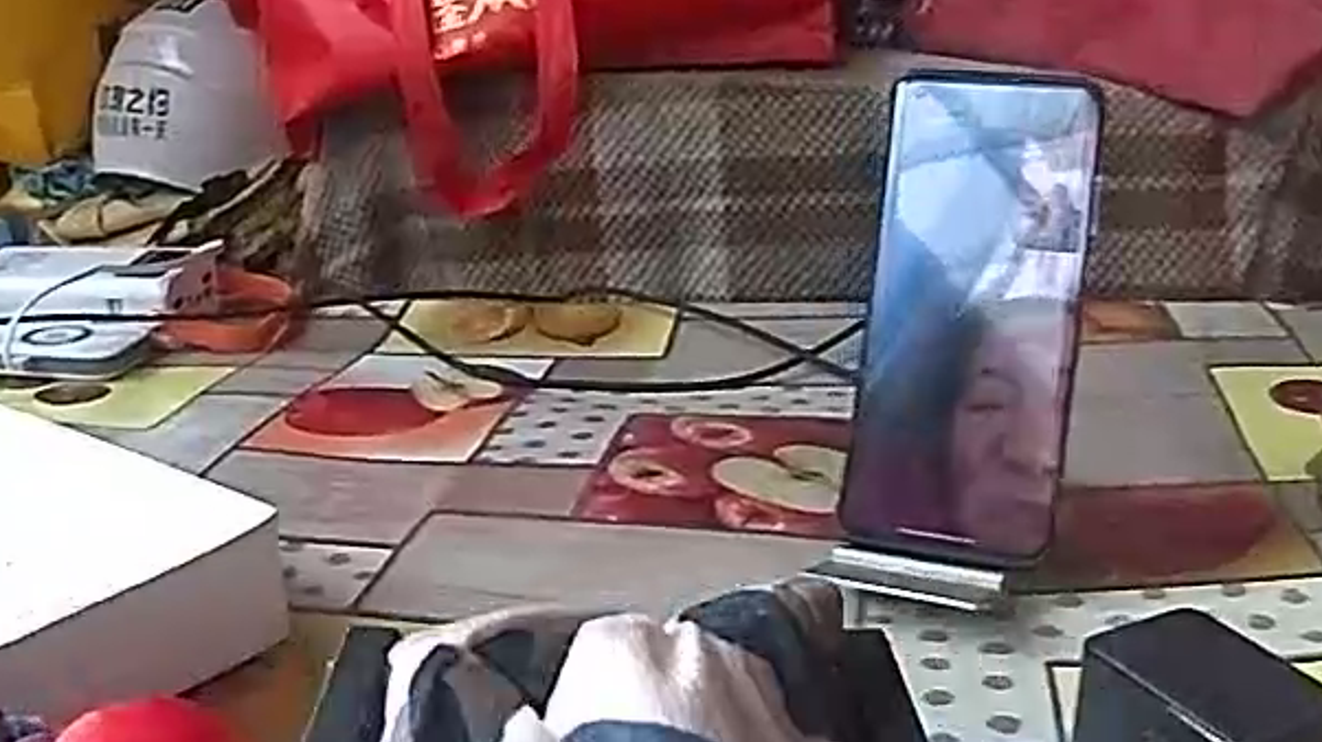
Depth of the phone from the viewer?
A) 0.676 m
B) 0.430 m
B
How wide does the phone measure?
A) 0.125 m
B) 0.067 m
B
what length is the phone
A) 0.421 m
B) 0.258 m
C) 0.097 m
D) 0.159 m
D
